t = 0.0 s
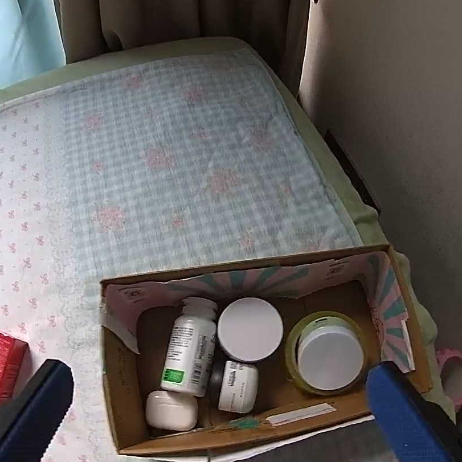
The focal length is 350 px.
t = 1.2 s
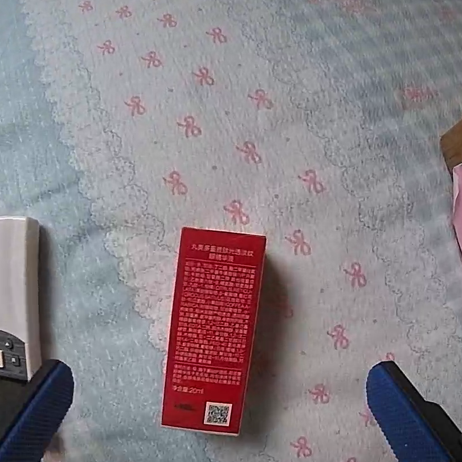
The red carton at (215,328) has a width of 41mm.
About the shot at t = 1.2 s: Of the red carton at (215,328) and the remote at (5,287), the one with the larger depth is the remote.
